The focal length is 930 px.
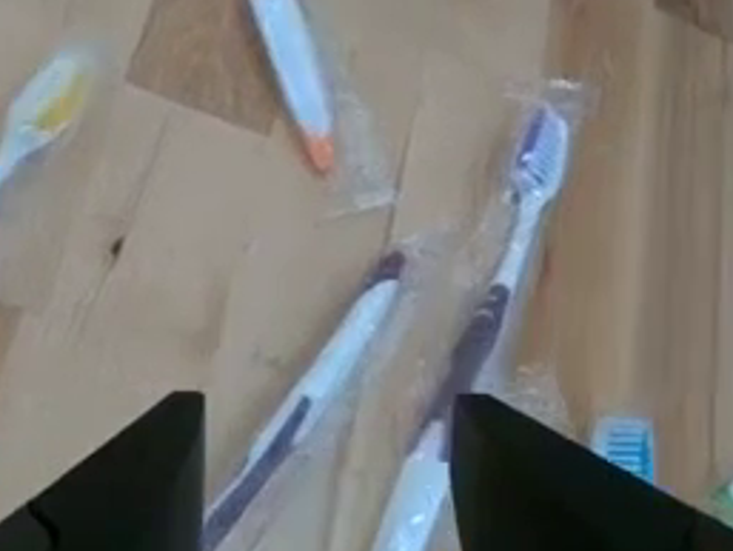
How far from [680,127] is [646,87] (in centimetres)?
1.9

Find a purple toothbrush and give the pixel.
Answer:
(429, 466)

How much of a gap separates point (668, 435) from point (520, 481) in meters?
0.233

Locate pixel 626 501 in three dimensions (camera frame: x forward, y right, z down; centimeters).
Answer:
(8.0, 2.1, 1.9)

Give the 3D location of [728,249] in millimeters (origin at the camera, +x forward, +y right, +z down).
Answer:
(341, 124, -9)

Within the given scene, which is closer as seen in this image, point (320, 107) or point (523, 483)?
point (523, 483)

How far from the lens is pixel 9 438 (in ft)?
0.709

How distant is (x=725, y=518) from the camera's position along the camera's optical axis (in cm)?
30.3

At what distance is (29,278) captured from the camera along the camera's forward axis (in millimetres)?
230

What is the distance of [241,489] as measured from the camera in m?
0.237

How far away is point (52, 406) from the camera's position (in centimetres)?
22.3

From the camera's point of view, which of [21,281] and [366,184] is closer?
[21,281]

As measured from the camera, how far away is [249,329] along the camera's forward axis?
253 mm

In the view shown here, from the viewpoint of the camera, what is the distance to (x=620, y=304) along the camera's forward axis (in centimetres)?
31.2

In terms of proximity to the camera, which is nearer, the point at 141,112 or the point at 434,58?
the point at 141,112

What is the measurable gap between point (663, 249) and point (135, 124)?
182 mm

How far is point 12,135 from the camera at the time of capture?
9.27 inches
